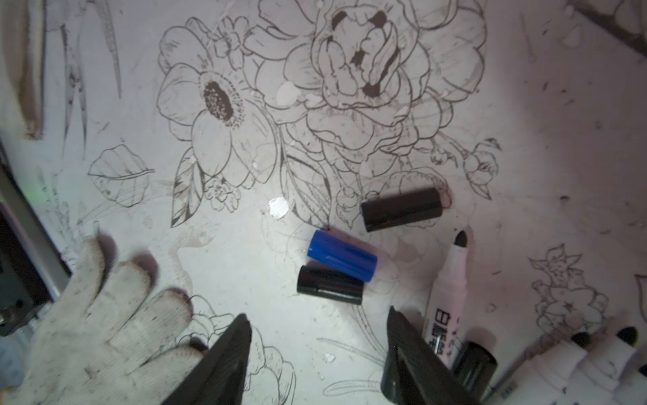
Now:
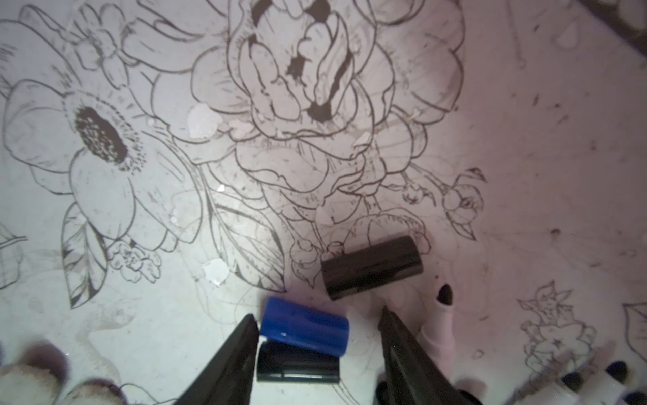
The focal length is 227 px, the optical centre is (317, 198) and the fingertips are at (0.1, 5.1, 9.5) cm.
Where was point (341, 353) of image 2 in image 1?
[366, 280]
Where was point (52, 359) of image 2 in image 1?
[149, 267]
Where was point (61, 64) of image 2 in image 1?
[203, 53]
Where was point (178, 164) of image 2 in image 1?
[265, 123]
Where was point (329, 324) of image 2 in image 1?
[361, 255]
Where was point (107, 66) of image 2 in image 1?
[231, 55]
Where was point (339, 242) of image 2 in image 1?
[375, 192]
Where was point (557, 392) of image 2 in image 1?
[565, 348]
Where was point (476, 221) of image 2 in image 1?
[492, 183]
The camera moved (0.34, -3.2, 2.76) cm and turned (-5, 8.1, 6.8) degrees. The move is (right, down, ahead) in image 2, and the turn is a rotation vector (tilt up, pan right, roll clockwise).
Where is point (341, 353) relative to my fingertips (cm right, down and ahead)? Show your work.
In image 1: (366, 280)
Lens distortion: small
Corrected for the turn = (366, 280) rotated by (5, -8.1, -6.8) degrees = (340, 253)
Parallax in y = 253 - 353 = -100 px
Pixels from centre = 253 - 198 = 55 px
Depth = (focal length · move down - pixels from centre · move ahead) / parallax = (227 · (-3.2) - 55 · 2.76) / (-100) = (-726.4 - 151.8) / (-100) = -878.2 / (-100) = 8.8 cm
Right of the camera ≈ 0.9 cm
Down from the camera ≈ 5.6 cm
Offset = (right, down, depth) - fingertips = (0.9, 5.6, 8.8) - (0.1, 5.1, 9.5) = (0.8, 0.5, -0.7) cm
Would the fingertips close on that exact spot? yes
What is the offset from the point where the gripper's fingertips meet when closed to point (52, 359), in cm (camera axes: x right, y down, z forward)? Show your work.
In image 1: (149, 267)
Lens distortion: small
Corrected for the turn = (149, 267) rotated by (5, -8.1, -6.8) degrees = (109, 276)
Parallax in y = 276 - 359 = -83 px
Pixels from centre = 276 - 198 = 78 px
Depth = (focal length · move down - pixels from centre · move ahead) / parallax = (227 · (-3.2) - 78 · 2.76) / (-83) = (-726.4 - 215.28) / (-83) = -941.68 / (-83) = 11.3 cm
Right of the camera ≈ -13.2 cm
Down from the camera ≈ 7.5 cm
Offset = (right, down, depth) - fingertips = (-13.2, 7.5, 11.3) - (0.1, 5.1, 9.5) = (-13.3, 2.4, 1.8) cm
Would the fingertips close on that exact spot? no
